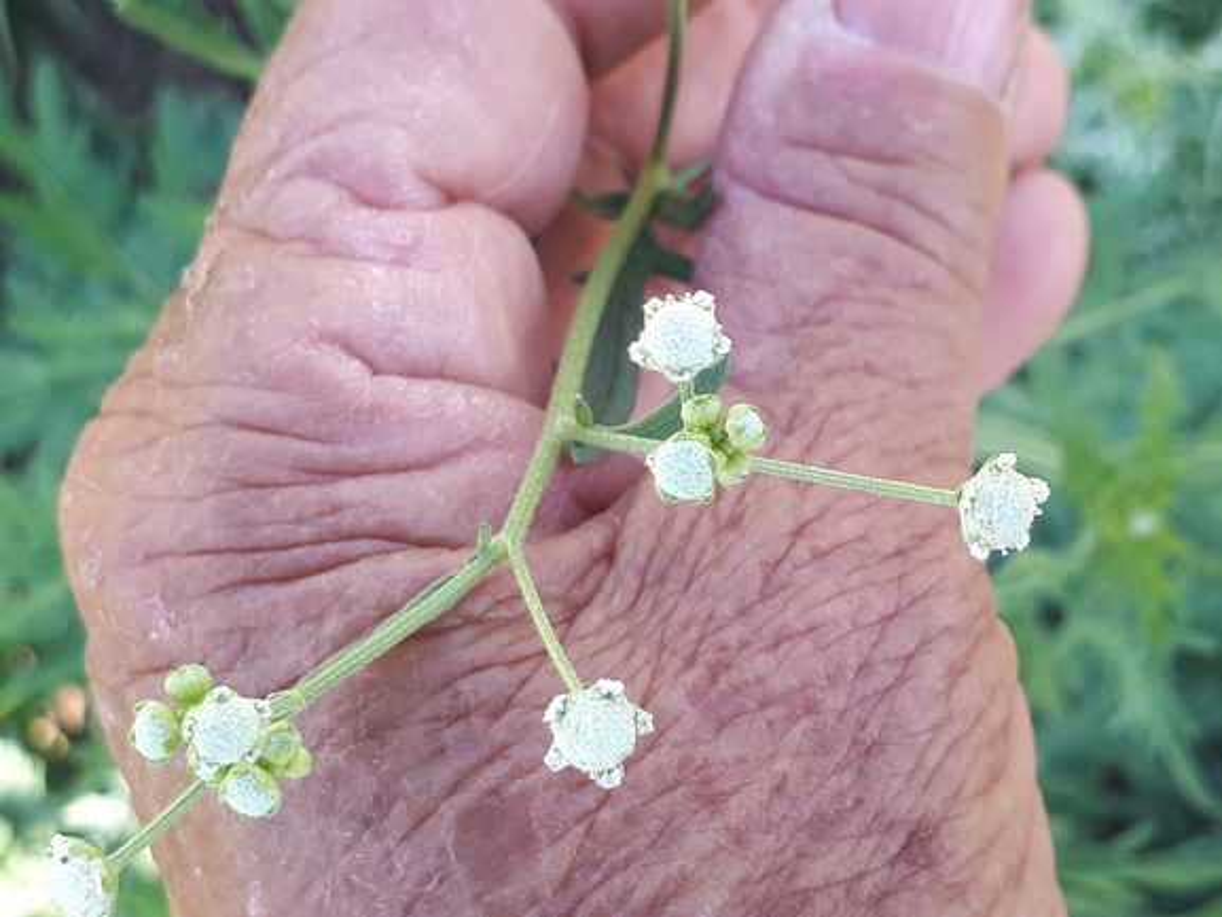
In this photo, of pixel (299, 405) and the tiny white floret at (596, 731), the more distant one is pixel (299, 405).
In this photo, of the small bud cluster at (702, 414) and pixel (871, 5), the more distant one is pixel (871, 5).
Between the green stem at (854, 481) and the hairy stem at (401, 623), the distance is 0.03 m.
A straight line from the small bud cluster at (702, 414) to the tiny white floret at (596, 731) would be 0.02 m long.
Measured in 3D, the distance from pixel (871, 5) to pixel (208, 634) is 0.07 m.
